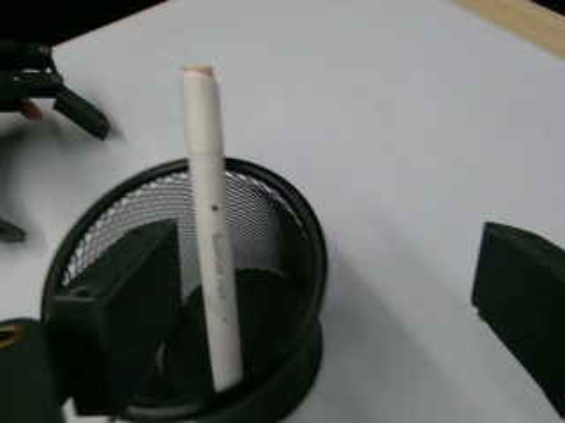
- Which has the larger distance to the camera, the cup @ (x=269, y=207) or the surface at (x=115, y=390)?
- the cup @ (x=269, y=207)
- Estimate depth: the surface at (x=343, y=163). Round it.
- 10 in
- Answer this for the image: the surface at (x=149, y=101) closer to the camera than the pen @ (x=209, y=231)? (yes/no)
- no
